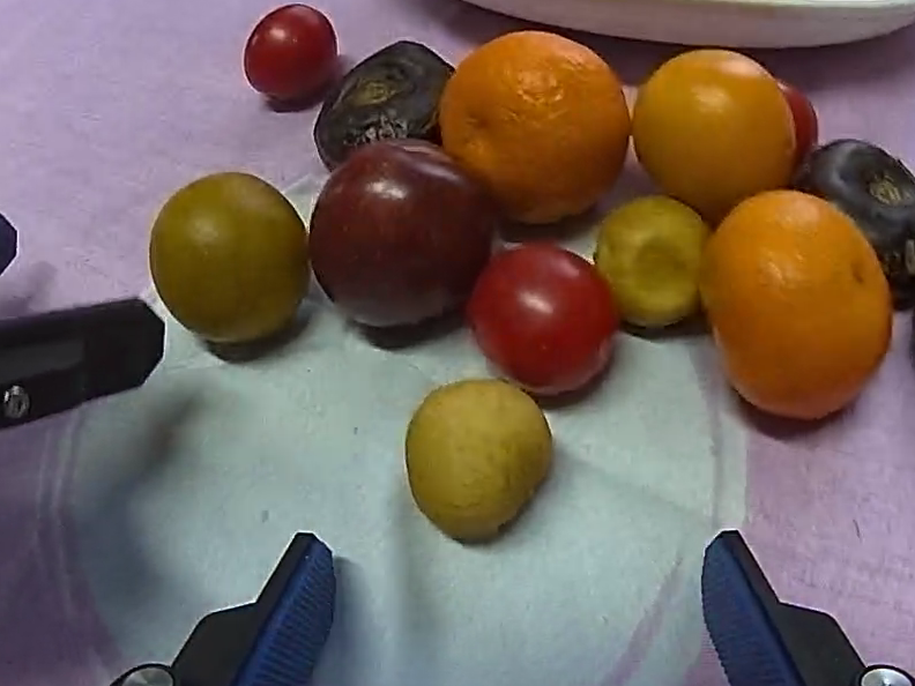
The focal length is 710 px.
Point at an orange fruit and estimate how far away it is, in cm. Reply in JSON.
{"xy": [795, 289], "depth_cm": 11.8}
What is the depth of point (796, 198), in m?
0.127
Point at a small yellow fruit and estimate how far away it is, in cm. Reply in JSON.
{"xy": [481, 445], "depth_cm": 11.9}
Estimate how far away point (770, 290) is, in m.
0.119
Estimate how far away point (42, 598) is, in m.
0.123
